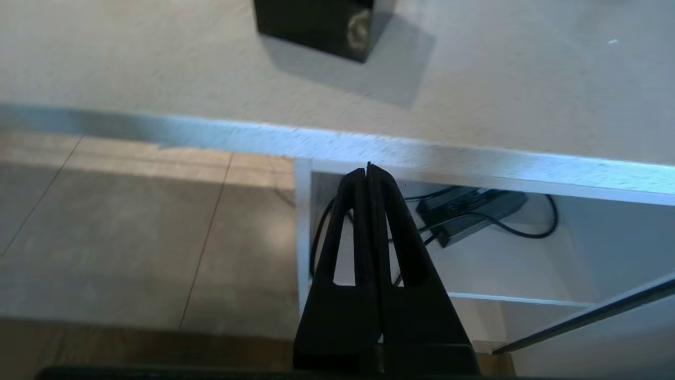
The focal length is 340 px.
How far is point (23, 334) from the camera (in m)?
1.00
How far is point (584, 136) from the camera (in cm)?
31.3
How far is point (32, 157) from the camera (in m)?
1.33
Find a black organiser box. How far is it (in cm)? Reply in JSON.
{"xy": [336, 27], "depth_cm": 32.8}
